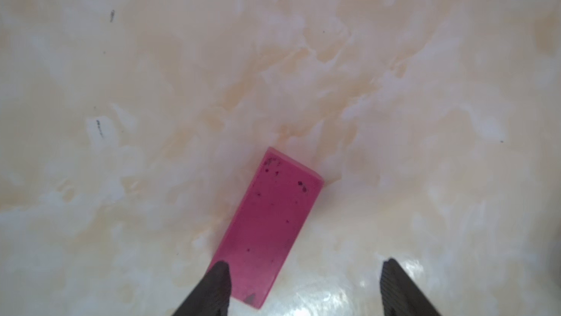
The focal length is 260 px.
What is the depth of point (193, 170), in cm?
12.1
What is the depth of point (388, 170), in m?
0.13
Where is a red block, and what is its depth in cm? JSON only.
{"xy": [285, 185], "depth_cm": 11.0}
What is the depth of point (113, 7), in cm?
11.6
